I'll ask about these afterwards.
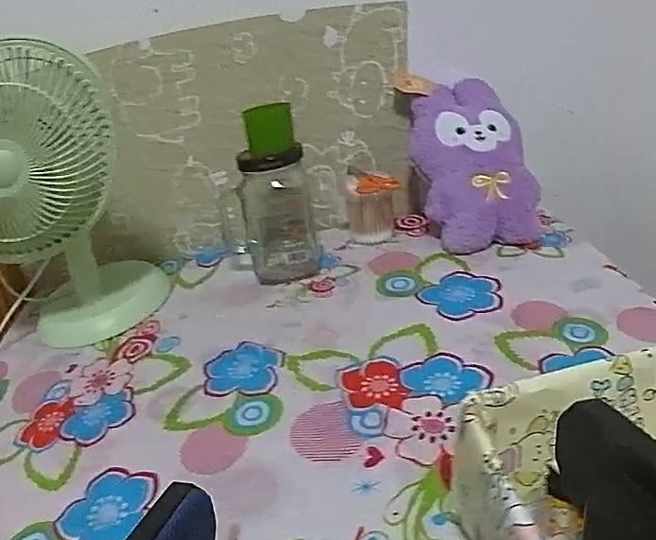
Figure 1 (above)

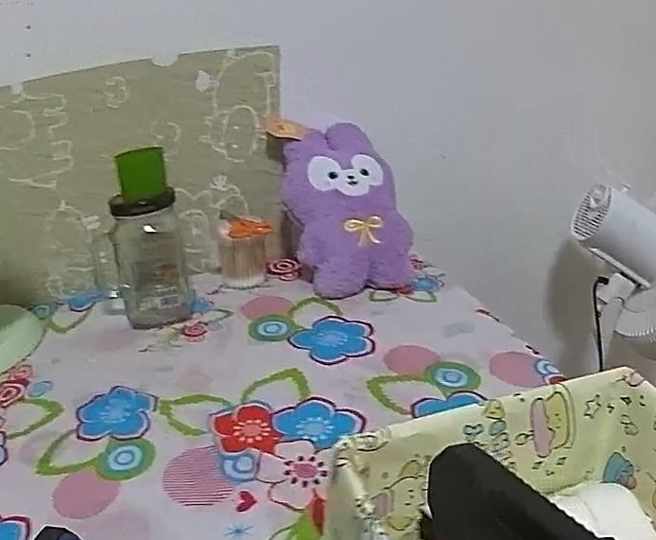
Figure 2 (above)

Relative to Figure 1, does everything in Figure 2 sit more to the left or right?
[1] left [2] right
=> 1
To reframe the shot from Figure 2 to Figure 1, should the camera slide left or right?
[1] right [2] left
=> 2
